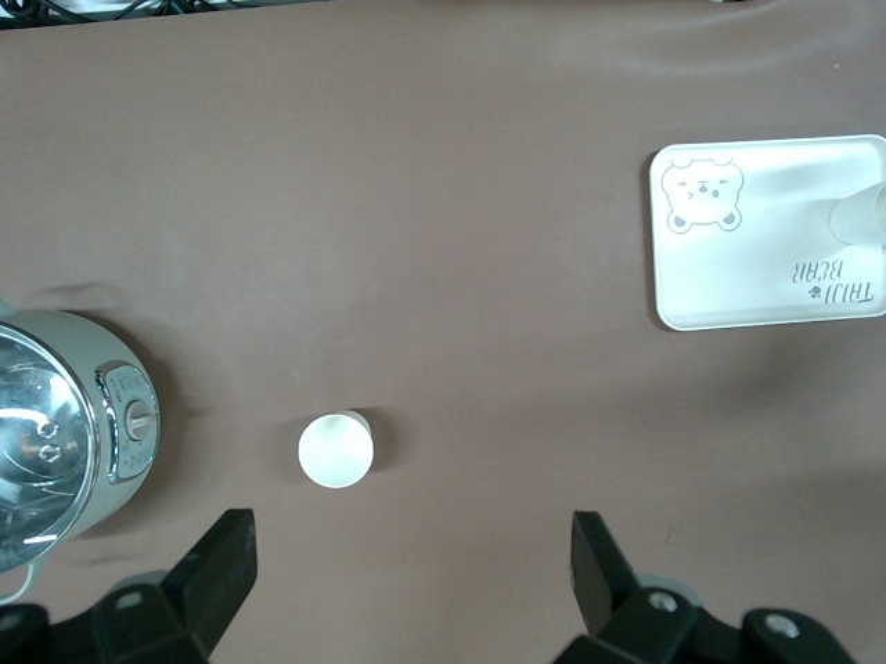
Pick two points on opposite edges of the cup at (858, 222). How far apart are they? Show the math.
Actual size ≈ 6.1 cm
Endpoints: (858, 192), (858, 244)
Size in the image = 244 − 192 = 52 px
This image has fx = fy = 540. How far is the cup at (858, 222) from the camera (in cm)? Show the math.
Depth = focal length × actual size ÷ size in the image = 540 × 6.1 ÷ 52 = 63.3 cm
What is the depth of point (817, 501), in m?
0.670
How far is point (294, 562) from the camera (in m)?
0.639
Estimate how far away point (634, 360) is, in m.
0.650
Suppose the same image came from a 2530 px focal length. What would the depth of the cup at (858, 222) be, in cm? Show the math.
Depth = focal length × actual size ÷ size in the image = 2530 × 6.1 ÷ 52 = 296.8 cm
